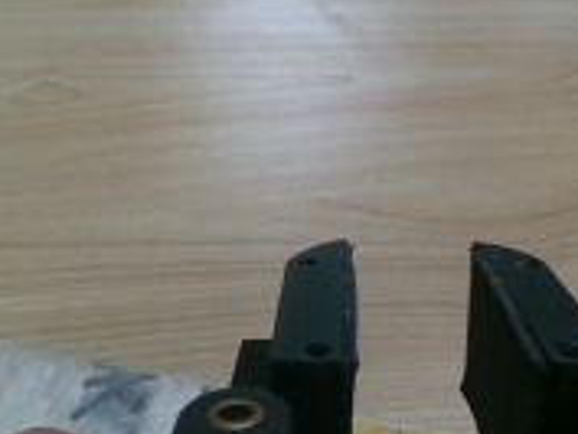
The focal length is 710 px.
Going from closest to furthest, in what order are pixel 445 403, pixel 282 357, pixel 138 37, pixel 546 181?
pixel 282 357 → pixel 445 403 → pixel 546 181 → pixel 138 37

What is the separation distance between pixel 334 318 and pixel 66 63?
0.194 meters

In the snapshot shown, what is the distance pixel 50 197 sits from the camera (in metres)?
0.208

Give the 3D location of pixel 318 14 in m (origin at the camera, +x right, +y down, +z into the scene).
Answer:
(0.012, -0.079, 0.282)

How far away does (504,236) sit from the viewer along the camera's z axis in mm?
213

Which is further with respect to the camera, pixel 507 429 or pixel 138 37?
pixel 138 37

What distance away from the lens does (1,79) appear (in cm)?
24.0

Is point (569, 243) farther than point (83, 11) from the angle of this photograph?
No

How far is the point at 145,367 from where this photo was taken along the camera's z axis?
175 millimetres

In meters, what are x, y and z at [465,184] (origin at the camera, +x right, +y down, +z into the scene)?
(0.057, -0.010, 0.227)

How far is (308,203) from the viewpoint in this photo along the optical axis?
8.47 inches

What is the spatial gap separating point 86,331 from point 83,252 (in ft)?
0.083

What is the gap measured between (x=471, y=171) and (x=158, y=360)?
0.389 ft

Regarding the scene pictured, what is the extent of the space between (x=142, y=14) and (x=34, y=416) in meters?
0.160

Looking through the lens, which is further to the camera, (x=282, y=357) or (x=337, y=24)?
(x=337, y=24)

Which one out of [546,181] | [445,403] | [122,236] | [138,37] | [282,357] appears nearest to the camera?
[282,357]

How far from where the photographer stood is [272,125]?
237 mm

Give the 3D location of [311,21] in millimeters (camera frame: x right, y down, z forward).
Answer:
(9, -75, 278)

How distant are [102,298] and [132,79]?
3.51 inches

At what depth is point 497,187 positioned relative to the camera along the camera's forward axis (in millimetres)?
227

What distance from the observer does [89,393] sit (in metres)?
0.169

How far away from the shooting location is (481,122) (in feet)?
0.815

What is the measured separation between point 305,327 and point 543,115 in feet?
0.659
